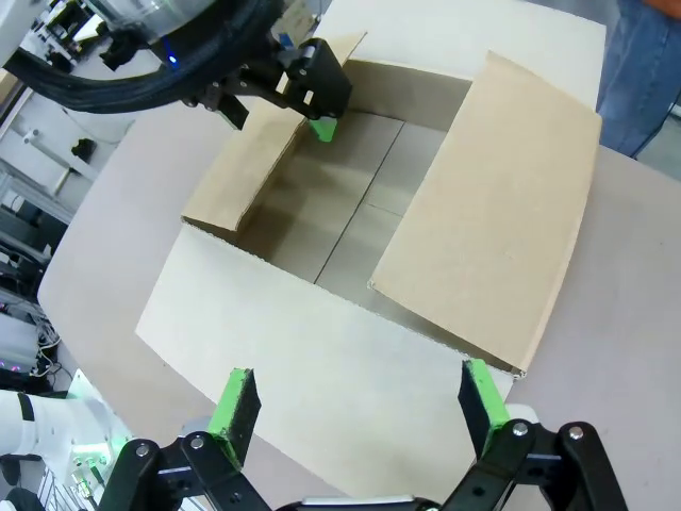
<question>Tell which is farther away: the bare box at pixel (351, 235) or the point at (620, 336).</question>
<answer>The bare box at pixel (351, 235).</answer>
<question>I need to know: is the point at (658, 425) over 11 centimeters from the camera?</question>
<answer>Yep.</answer>
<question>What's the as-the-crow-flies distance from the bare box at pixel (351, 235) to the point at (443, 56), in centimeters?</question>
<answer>21.6 centimeters.</answer>
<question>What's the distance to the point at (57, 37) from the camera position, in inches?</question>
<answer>109.8 inches.</answer>
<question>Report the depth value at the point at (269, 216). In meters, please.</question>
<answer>0.465 meters.</answer>
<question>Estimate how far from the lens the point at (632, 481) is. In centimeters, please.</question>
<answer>24.9 centimeters.</answer>
